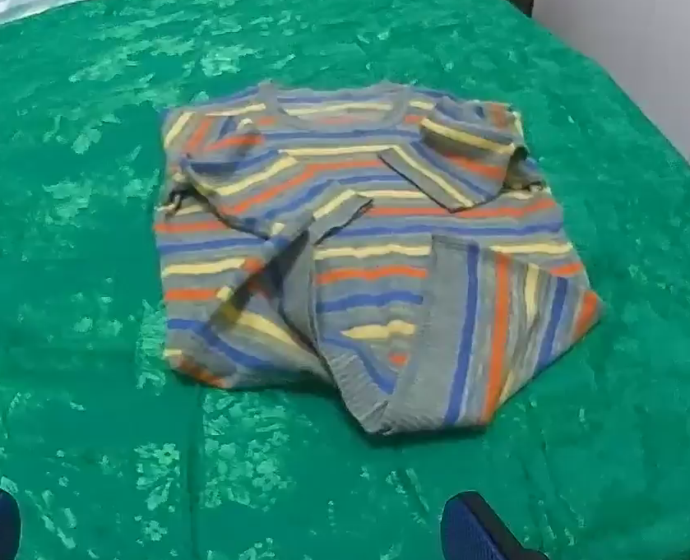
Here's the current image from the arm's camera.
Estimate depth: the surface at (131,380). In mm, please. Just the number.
305
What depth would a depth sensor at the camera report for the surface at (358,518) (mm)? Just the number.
261
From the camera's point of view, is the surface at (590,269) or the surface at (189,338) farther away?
surface at (590,269)
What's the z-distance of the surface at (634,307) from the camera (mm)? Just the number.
399
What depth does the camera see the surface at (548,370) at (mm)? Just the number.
345
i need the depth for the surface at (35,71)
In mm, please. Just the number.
646
